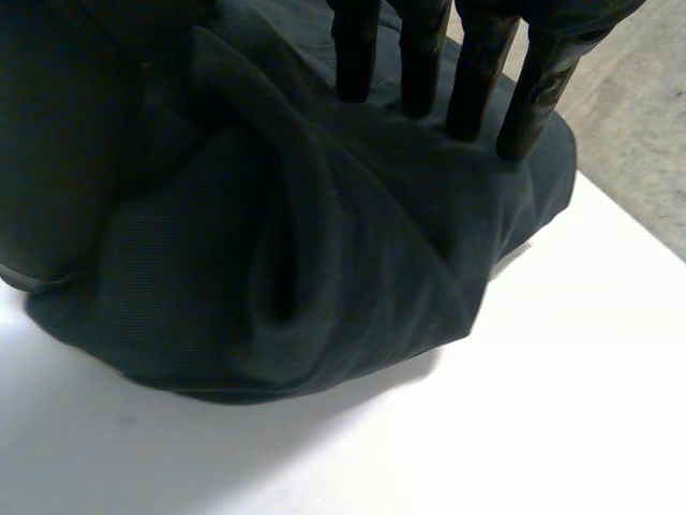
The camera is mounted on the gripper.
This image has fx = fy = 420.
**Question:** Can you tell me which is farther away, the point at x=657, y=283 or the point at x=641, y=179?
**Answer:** the point at x=641, y=179

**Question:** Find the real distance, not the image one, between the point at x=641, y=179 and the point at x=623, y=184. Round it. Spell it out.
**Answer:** one inch

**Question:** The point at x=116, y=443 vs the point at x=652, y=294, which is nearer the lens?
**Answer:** the point at x=116, y=443

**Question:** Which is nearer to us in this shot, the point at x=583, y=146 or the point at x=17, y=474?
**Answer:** the point at x=17, y=474

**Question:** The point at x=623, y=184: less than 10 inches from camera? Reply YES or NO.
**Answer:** NO

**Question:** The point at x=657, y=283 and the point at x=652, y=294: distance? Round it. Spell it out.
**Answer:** two inches

